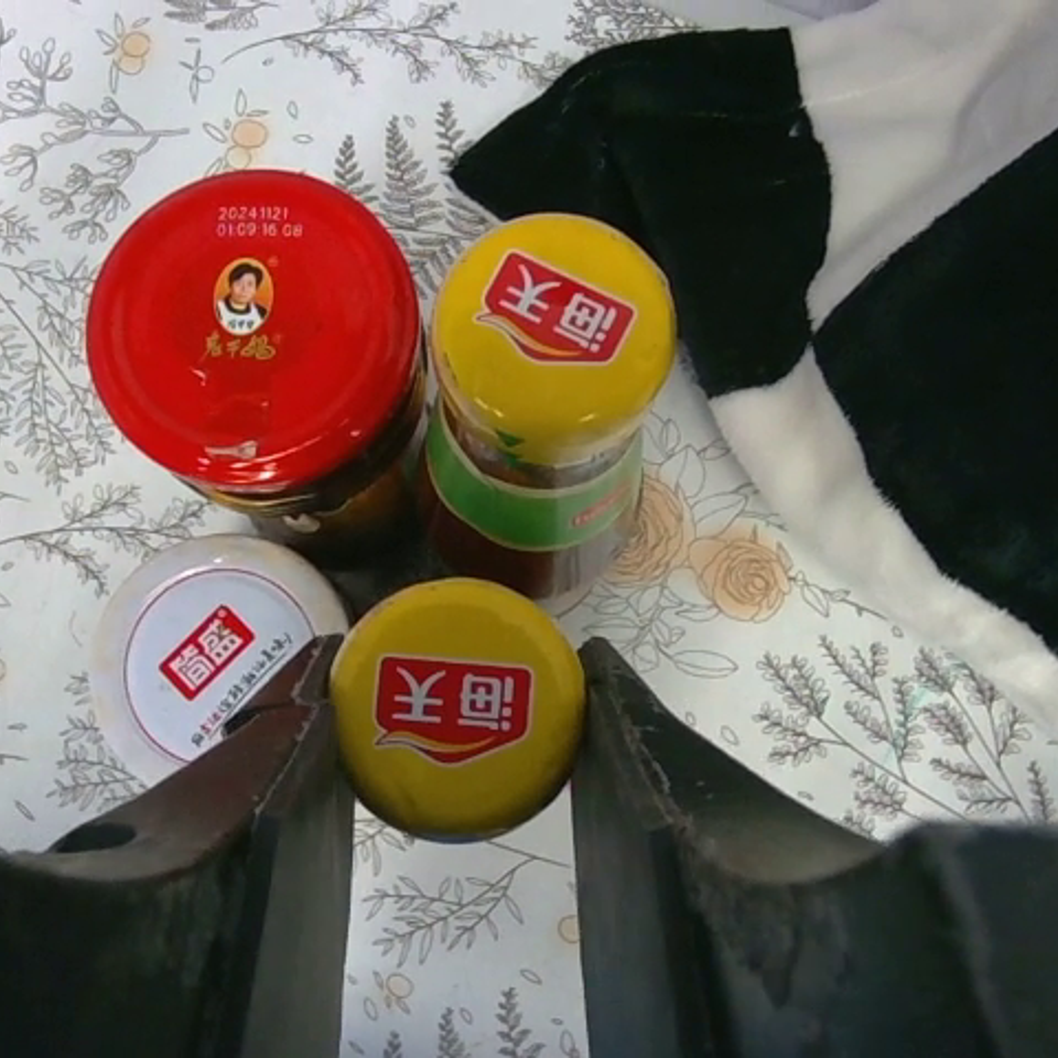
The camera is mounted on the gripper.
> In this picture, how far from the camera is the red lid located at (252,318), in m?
It's 0.184 m away.
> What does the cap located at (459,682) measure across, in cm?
Around 3.1 cm, I'd say.
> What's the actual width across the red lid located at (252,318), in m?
Around 0.064 m across.
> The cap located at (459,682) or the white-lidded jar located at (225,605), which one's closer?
The cap is nearer.
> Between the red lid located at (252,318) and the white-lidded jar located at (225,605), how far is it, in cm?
~6.7 cm
